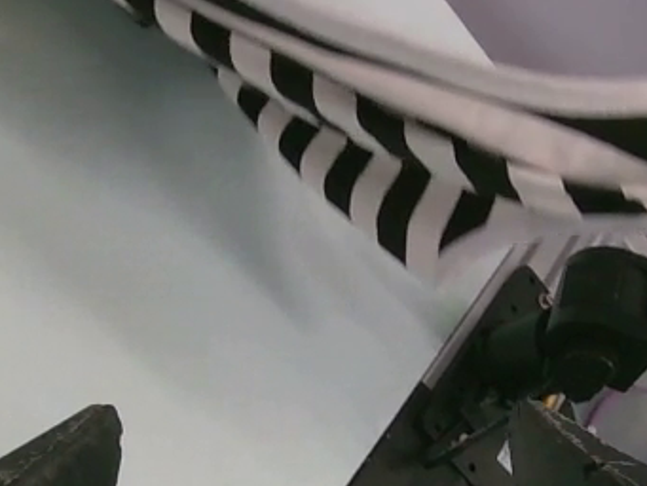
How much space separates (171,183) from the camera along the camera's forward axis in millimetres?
476

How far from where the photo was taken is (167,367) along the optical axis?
426 millimetres

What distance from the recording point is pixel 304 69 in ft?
1.00

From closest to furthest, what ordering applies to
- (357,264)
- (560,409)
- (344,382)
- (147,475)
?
(147,475) < (344,382) < (357,264) < (560,409)

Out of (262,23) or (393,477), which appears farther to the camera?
(393,477)

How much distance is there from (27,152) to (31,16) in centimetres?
9.3

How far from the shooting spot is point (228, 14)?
0.29 metres

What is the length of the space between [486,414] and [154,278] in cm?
26.6

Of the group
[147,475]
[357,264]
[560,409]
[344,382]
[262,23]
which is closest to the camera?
[262,23]

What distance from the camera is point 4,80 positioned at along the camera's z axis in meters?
0.44

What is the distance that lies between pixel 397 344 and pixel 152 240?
0.19 m

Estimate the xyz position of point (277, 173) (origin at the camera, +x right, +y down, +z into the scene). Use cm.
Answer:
(-3.2, -4.7, 52.9)

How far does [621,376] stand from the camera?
46.8 cm

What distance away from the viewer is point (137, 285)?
17.13 inches

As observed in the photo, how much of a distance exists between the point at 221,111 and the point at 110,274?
0.496 ft

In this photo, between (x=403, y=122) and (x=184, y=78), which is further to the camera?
(x=184, y=78)

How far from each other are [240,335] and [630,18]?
1.564 ft

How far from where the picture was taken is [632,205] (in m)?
0.29

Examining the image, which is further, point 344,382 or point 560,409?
point 560,409

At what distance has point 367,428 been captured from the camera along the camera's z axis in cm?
48.9

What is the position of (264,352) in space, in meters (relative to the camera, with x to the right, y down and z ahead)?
(-0.037, 0.070, 0.467)

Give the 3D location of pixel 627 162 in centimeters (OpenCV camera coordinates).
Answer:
(11.4, -3.0, 28.3)

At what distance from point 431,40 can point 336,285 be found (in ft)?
0.93
